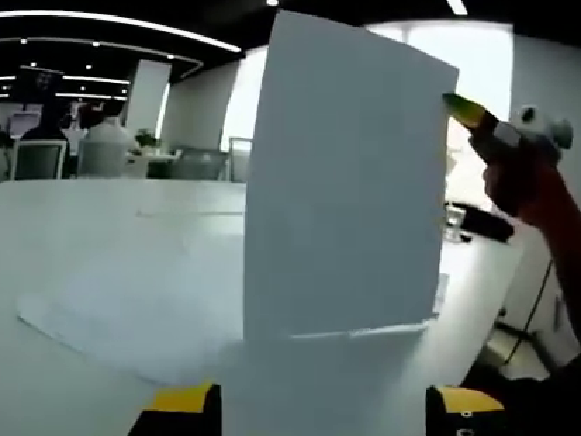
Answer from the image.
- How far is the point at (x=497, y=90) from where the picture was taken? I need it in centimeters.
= 189.8
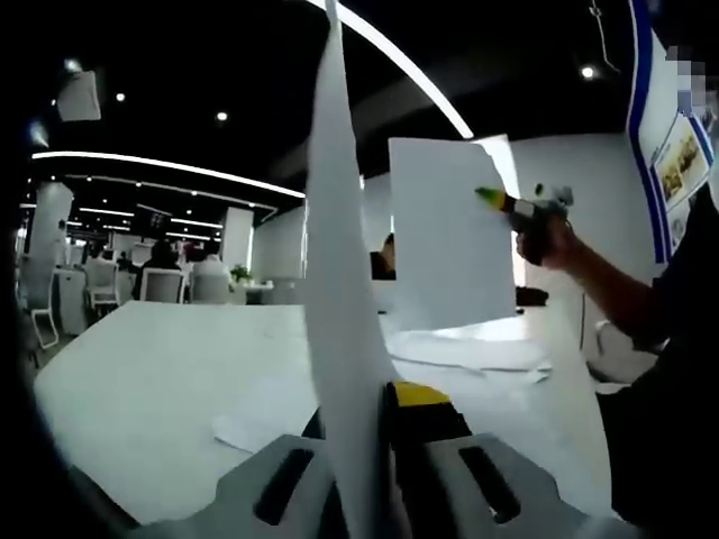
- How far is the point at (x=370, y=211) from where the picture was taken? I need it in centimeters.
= 367.7
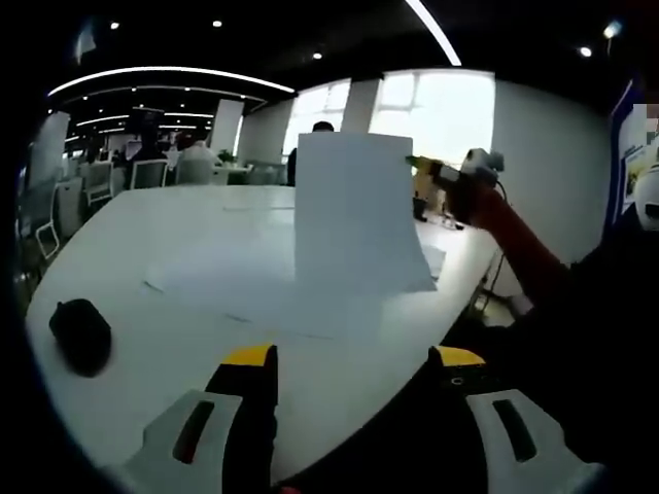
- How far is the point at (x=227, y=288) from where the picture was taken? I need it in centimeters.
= 21.5
